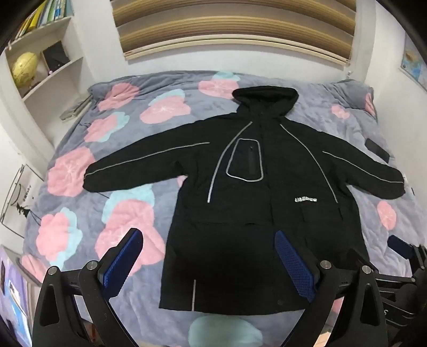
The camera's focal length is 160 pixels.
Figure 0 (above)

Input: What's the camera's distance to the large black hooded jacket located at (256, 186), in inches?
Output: 16.5 in
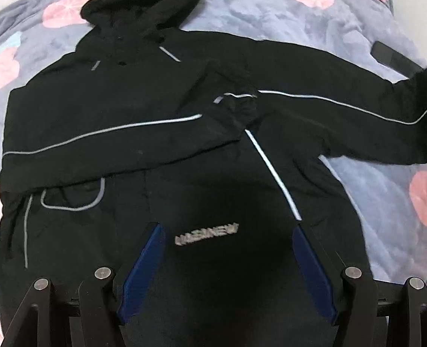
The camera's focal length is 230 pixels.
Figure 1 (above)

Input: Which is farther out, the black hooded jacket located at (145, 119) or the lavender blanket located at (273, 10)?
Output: The lavender blanket
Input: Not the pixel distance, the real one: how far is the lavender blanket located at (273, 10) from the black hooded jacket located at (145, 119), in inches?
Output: 15.4 in
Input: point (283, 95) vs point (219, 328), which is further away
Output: Point (283, 95)
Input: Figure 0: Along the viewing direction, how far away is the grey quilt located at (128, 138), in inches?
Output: 22.5 in
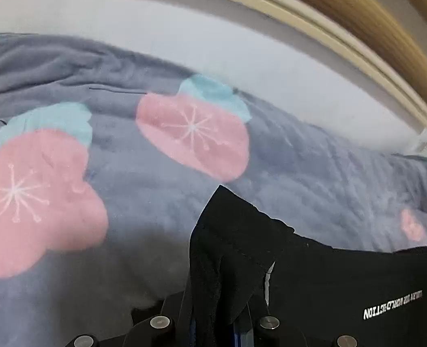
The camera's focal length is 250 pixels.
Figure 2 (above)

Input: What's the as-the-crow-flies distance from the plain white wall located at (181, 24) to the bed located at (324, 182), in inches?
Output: 16.9 in
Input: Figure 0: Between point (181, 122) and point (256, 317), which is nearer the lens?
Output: Point (256, 317)
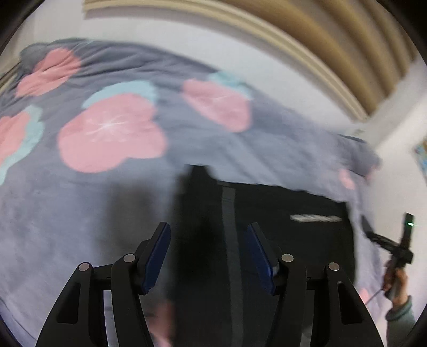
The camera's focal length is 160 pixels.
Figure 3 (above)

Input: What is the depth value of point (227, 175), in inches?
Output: 12.7 in
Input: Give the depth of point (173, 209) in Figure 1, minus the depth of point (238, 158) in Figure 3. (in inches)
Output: -3.6 in
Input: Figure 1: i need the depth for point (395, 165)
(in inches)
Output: 12.0 in
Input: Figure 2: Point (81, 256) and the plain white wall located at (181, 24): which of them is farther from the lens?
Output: The plain white wall located at (181, 24)
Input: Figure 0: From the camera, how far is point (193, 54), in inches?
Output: 27.5 in
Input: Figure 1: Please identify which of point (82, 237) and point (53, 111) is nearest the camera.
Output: Point (82, 237)
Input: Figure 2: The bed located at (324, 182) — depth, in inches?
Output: 19.1 in
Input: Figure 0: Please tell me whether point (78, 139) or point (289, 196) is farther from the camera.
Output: Point (78, 139)
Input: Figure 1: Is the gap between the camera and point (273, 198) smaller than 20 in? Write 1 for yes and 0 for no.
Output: 1
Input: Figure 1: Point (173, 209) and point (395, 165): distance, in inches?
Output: 14.2 in
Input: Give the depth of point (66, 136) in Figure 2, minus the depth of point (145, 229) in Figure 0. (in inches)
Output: -2.7 in
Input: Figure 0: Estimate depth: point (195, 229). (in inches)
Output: 14.2 in
